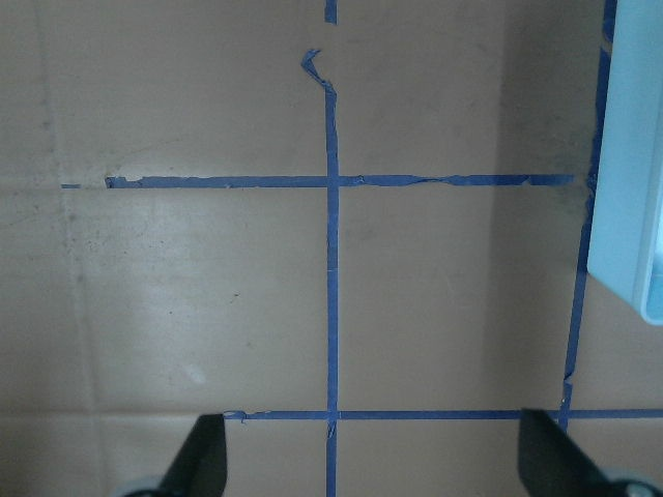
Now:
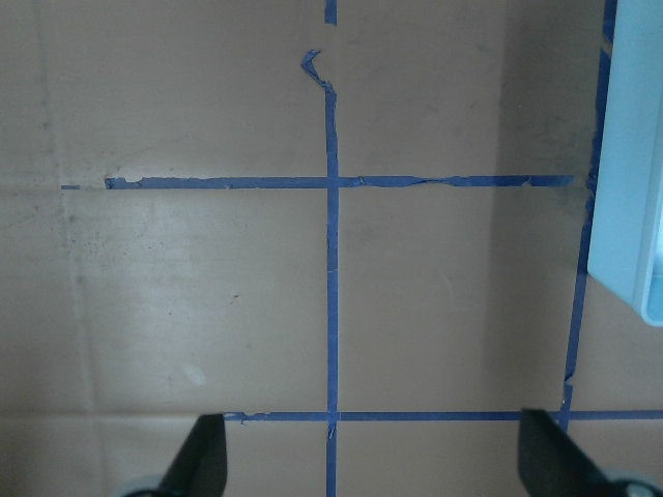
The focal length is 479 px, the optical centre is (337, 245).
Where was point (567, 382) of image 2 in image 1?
[566, 381]
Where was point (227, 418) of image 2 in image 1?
[227, 417]
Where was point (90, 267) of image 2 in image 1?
[91, 266]
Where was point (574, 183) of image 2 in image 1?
[574, 182]
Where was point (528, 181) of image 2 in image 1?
[528, 180]
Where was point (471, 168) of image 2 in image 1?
[471, 167]
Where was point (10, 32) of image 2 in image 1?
[11, 32]
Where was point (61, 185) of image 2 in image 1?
[61, 184]
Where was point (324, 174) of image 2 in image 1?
[324, 173]
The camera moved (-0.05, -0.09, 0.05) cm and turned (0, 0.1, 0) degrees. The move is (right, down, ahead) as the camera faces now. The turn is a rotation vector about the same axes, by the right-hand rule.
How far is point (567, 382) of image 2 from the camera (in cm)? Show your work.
In image 1: (566, 381)
Lens distortion: small
With the camera's turn undone = (566, 381) rotated by (0, -0.1, 0) degrees = (565, 381)
Disparity in x = 565 - 567 = -2 px, too small to triangulate
Depth: about 48.5 cm
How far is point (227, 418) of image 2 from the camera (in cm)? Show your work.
In image 1: (227, 417)
Lens distortion: small
With the camera's turn undone = (227, 417) rotated by (0, -0.1, 0) degrees = (226, 417)
Disparity in x = 226 - 227 = -1 px, too small to triangulate
Depth: about 49.7 cm
